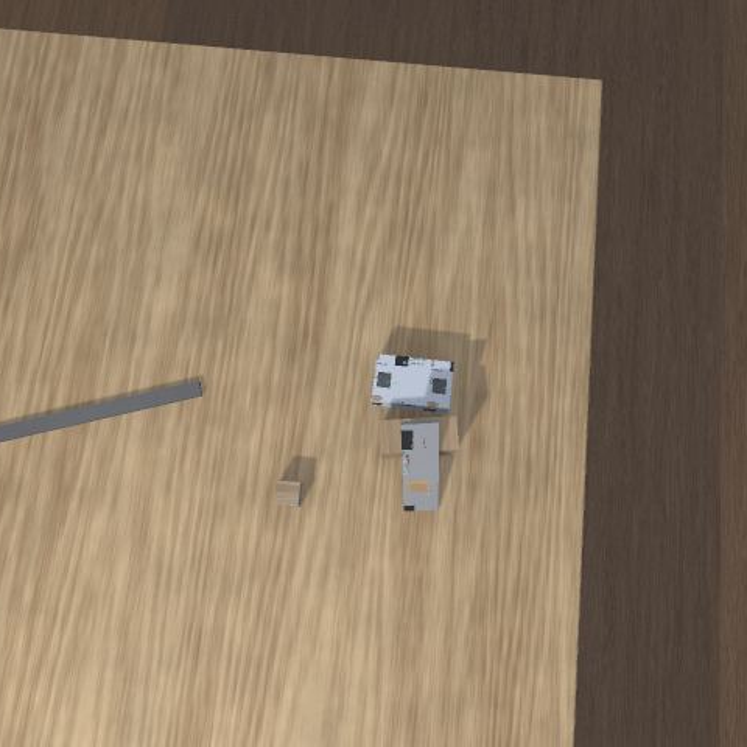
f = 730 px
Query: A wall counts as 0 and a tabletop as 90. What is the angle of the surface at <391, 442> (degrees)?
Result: 90
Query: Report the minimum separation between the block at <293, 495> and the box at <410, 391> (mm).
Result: 122
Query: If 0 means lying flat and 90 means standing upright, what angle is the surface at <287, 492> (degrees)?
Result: 0
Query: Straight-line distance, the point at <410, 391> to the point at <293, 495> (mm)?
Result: 177
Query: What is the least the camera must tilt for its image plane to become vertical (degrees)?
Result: 78
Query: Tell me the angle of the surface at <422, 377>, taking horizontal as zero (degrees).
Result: 0
